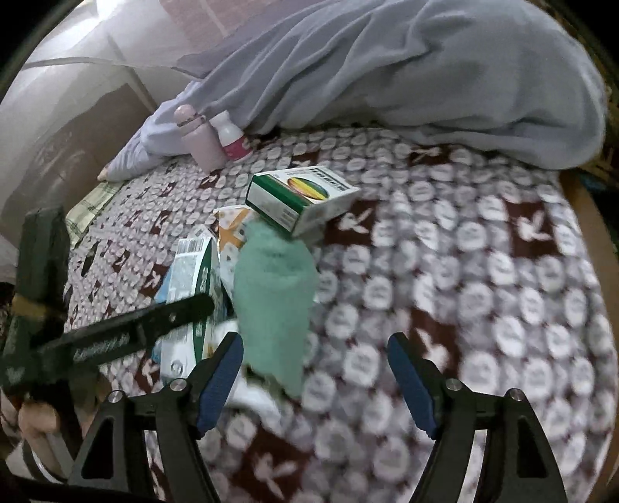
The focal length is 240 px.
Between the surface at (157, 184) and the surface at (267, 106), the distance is 475mm.
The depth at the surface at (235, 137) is 373mm.
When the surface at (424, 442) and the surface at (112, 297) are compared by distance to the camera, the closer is the surface at (424, 442).
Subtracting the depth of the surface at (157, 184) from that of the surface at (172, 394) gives -508mm.
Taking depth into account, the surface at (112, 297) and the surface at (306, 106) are 466mm apart.
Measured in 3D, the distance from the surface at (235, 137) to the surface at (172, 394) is 437mm.
